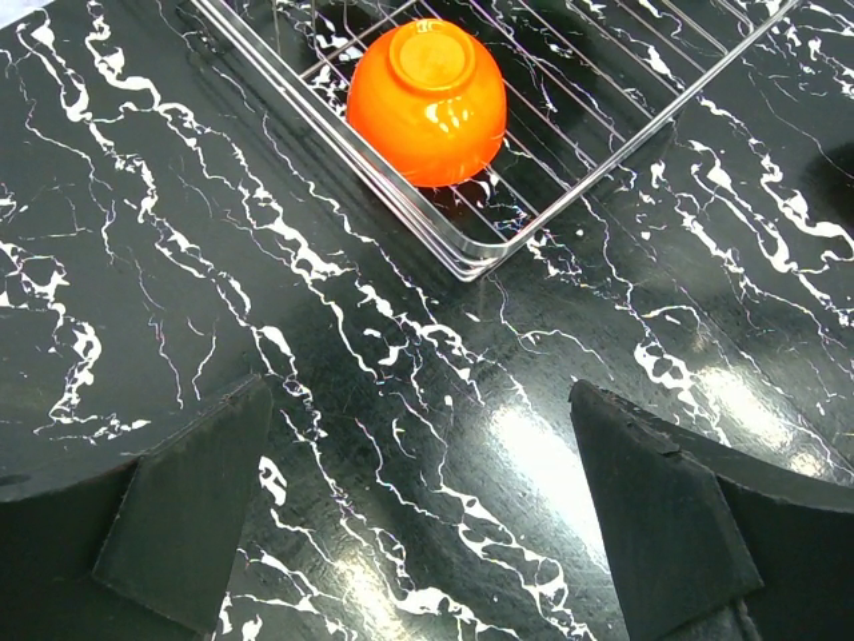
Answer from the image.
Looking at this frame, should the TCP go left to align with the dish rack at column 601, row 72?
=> no
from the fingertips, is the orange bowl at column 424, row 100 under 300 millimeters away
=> yes
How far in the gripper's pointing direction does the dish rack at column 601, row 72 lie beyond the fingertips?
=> 0.342 meters
